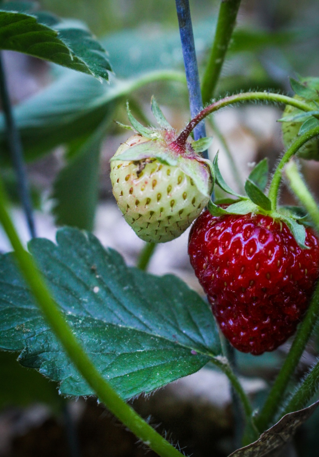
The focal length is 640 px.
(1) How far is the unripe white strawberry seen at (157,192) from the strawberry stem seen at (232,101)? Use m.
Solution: Estimated: 0.023 m.
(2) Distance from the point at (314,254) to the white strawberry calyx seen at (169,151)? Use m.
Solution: It's about 0.036 m.
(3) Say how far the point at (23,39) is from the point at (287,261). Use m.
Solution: approx 0.071 m
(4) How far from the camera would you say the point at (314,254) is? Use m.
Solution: Somewhere near 0.131 m.
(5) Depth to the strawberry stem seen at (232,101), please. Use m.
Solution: Maybe 0.125 m.
